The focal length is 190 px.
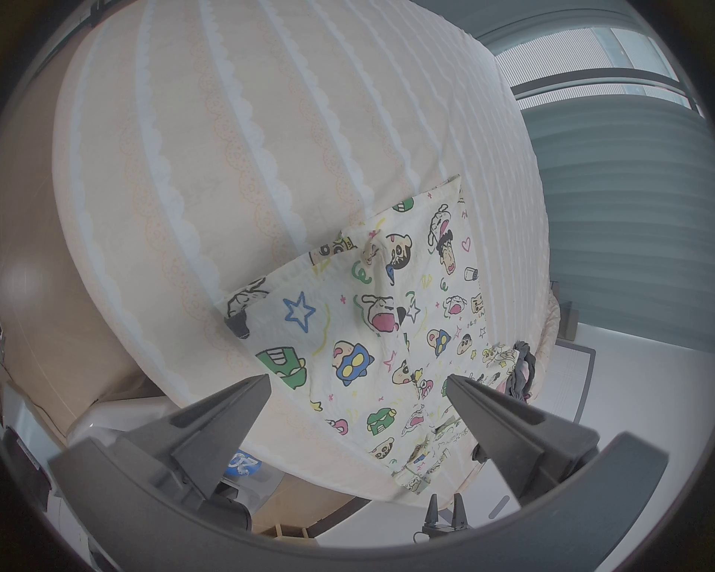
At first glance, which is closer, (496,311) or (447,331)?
(447,331)

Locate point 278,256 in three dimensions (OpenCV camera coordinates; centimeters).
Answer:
(-6.2, -2.3, 14.5)

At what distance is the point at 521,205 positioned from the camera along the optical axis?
470 mm

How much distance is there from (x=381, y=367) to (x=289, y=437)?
12.6cm

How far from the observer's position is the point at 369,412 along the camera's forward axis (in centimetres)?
21.3

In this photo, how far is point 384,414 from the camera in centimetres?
22.6

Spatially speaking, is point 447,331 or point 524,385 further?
point 524,385

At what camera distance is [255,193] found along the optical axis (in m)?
0.13

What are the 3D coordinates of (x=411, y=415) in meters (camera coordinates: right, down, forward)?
(0.081, 0.195, 0.253)

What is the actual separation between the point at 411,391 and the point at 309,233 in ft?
0.76

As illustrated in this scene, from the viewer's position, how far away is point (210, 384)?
0.12m

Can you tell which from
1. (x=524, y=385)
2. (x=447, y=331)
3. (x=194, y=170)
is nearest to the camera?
(x=194, y=170)

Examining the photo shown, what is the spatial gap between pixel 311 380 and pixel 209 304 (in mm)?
99

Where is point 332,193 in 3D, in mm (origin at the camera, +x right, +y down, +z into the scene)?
(-23, -83, 162)

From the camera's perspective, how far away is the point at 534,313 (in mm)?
706

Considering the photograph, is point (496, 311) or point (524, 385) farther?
point (524, 385)

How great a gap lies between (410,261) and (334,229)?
9.3 centimetres

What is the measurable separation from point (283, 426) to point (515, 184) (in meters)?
0.77

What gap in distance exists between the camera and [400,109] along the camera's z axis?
0.633 feet

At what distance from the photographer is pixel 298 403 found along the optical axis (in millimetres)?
164

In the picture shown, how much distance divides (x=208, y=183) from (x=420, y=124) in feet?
0.88

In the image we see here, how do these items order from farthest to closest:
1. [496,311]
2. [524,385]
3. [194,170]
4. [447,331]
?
[524,385], [496,311], [447,331], [194,170]

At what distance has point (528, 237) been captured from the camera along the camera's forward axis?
533 mm
